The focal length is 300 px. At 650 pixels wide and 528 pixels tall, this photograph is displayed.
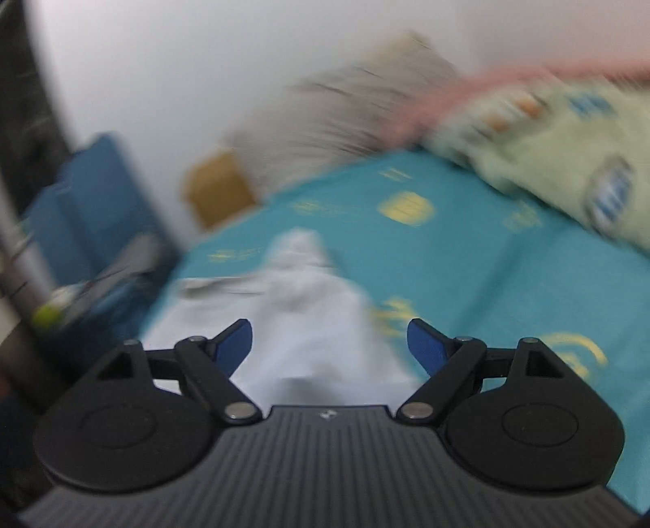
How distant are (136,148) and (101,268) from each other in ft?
1.822

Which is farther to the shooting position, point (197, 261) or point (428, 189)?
point (197, 261)

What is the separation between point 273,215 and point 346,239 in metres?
0.261

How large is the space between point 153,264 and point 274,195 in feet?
1.499

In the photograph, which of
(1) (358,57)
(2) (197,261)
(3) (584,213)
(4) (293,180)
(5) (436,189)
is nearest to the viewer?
(3) (584,213)

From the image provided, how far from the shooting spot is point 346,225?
1.552 feet

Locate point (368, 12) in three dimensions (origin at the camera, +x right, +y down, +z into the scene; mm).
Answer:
(127, -775, 755)

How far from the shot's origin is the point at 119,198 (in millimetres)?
951

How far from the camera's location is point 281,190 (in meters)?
0.712

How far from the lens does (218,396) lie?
6.0cm

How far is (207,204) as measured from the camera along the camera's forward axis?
34.22 inches

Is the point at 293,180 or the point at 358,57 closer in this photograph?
the point at 293,180

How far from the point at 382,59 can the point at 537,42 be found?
462 mm

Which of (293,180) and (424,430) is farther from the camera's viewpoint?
(293,180)

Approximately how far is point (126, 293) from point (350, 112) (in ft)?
2.583

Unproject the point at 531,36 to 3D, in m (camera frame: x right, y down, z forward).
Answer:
(0.543, -0.571, 0.511)

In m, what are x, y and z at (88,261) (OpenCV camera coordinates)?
(-1.063, 0.053, 1.016)

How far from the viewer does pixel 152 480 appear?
3.2cm

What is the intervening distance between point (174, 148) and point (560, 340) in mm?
1132

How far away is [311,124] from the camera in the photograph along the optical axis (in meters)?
0.718

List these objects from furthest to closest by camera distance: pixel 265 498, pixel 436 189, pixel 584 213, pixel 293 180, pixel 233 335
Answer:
pixel 293 180 > pixel 436 189 > pixel 584 213 > pixel 233 335 > pixel 265 498

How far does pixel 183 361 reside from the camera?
0.074 metres

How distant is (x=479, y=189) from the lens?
0.405 meters
